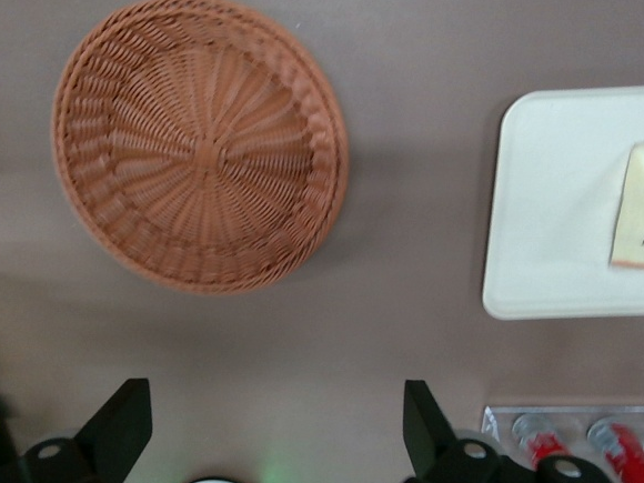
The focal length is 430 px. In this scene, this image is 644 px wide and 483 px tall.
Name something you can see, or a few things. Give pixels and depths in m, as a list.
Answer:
- basket [198, 142]: 0.456 m
- sandwich [643, 208]: 0.482 m
- tray [553, 197]: 0.490 m

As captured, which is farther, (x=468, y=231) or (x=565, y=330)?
(x=565, y=330)

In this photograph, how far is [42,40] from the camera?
43.3 centimetres

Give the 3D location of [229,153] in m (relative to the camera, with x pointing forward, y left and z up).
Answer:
(0.460, 0.100, 0.094)

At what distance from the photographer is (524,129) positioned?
1.519ft

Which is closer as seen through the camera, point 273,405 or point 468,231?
point 468,231

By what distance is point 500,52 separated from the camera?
437mm

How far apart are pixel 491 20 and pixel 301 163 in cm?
23.3

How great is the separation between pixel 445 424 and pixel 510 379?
534 millimetres

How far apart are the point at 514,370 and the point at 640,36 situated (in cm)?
40.5

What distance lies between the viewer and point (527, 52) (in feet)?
1.432

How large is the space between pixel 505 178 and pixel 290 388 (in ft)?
1.262

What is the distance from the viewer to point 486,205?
495mm

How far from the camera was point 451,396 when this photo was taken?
59.5 centimetres

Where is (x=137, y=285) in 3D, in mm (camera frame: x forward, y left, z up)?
(535, 233, -56)

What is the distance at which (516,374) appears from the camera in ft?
1.906

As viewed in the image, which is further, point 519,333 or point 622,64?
point 519,333

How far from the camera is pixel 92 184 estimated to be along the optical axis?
0.451m
